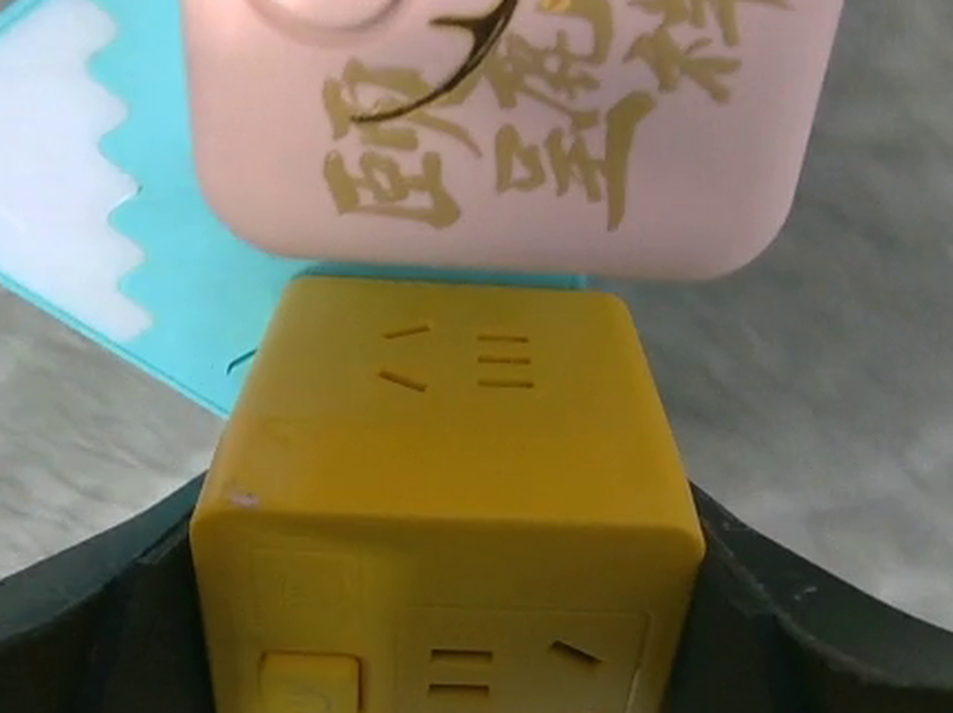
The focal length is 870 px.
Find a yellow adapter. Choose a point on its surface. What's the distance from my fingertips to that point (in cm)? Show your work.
Where the fingertips would meet: pixel (457, 471), depth ≈ 14.9 cm
Yellow adapter: pixel (447, 544), depth ≈ 9.8 cm
Ahead = object depth − fingertip depth = 9.8 − 14.9 = -5.1 cm
Right of the fingertips ≈ 0.1 cm
Down from the fingertips ≈ 0.2 cm
Straight-line distance = √(ahead² + right² + down²) = √((-5.1)² + 0.1² + 0.2²) = 5.1 cm
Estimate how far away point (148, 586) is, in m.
0.091
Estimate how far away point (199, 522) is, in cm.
9.6
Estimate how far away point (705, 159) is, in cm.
10.8
